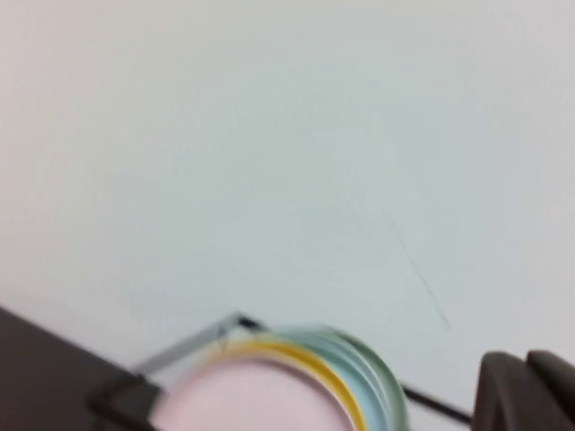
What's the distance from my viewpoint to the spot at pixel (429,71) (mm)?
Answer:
499mm.
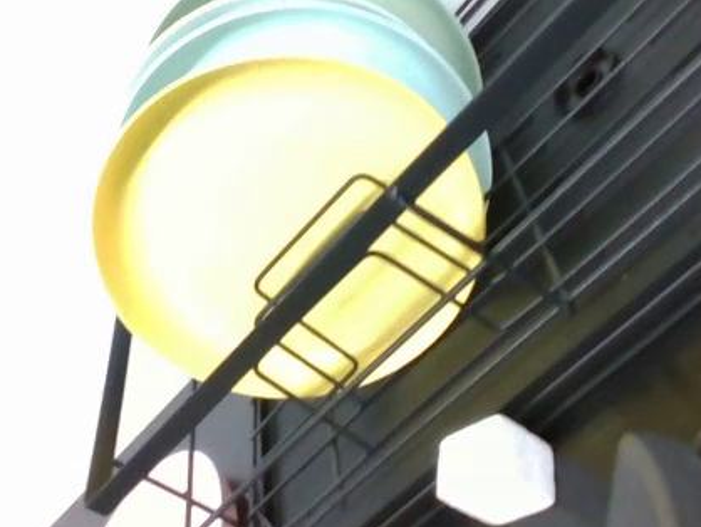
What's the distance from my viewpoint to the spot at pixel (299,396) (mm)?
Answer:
540mm.
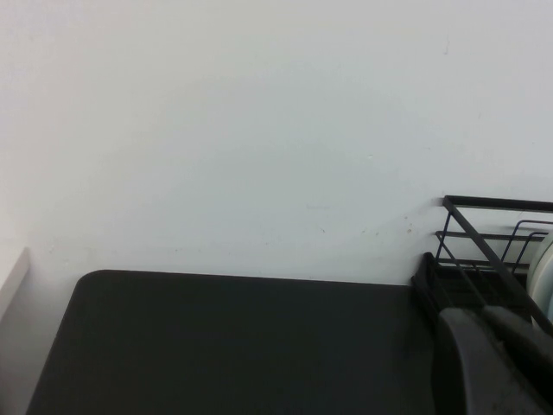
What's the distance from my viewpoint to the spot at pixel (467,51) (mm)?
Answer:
599mm.
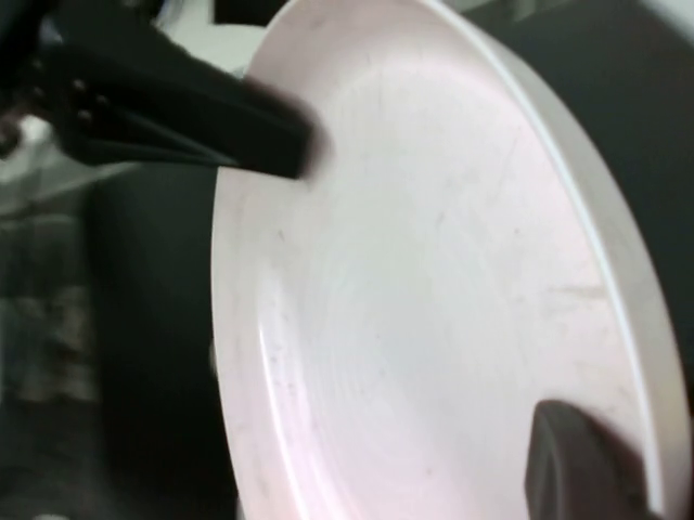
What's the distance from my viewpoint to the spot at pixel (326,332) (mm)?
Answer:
231mm.
